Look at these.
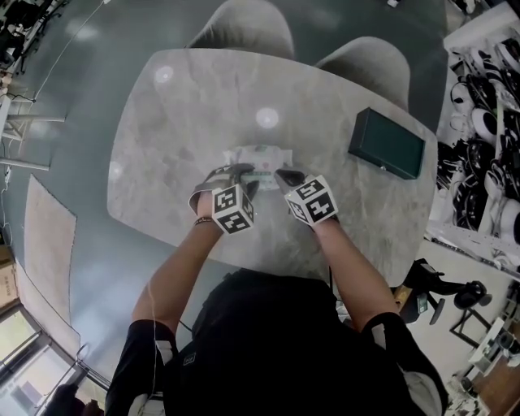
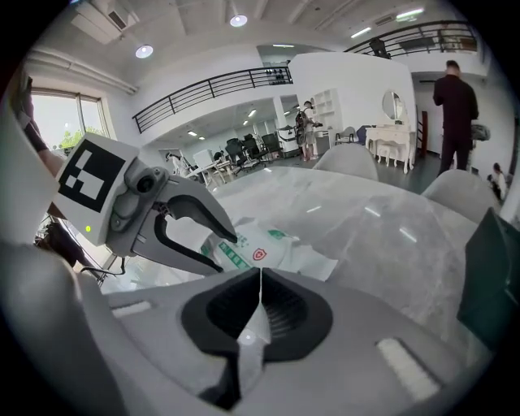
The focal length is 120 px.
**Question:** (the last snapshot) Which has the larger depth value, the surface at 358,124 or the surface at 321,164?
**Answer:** surface at 358,124

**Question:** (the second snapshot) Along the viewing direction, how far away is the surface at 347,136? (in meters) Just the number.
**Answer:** 2.8

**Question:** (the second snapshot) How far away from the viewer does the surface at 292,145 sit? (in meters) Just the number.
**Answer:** 4.0

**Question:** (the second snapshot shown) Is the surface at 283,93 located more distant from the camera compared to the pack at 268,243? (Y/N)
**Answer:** Y.

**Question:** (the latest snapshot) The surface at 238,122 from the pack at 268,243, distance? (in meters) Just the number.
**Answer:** 6.7

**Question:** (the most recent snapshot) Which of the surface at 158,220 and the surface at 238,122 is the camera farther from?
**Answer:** surface at 238,122

